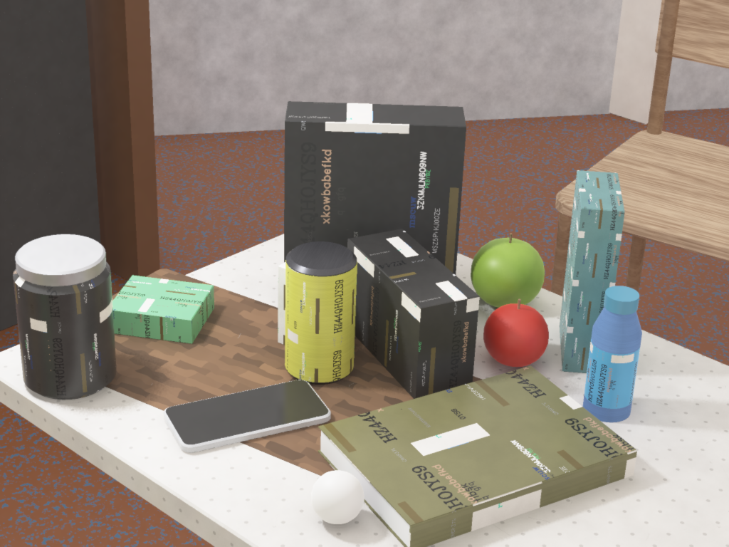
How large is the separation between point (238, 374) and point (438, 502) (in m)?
0.290

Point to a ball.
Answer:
[337,497]

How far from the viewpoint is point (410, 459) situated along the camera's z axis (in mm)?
1128

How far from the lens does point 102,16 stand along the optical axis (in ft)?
8.859

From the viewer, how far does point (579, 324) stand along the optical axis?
4.223 feet

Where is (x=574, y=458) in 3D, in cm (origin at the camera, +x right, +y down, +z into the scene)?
(17.7, 15.5, 113.8)

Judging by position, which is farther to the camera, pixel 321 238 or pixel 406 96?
pixel 406 96

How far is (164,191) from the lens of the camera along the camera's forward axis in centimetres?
337.7

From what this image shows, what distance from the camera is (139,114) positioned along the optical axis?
2.759 m

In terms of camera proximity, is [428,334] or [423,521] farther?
[428,334]

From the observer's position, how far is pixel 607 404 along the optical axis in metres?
1.228

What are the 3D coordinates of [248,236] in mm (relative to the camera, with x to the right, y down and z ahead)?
(-271, -86, 3166)

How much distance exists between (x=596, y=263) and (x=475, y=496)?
0.929ft

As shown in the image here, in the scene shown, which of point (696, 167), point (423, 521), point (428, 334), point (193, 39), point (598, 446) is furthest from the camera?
point (193, 39)

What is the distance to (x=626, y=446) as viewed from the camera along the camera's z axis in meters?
1.156

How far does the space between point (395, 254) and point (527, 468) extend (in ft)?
0.906

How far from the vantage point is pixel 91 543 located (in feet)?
7.082

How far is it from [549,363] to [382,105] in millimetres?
309

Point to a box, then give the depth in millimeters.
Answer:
[162, 309], 1339 millimeters
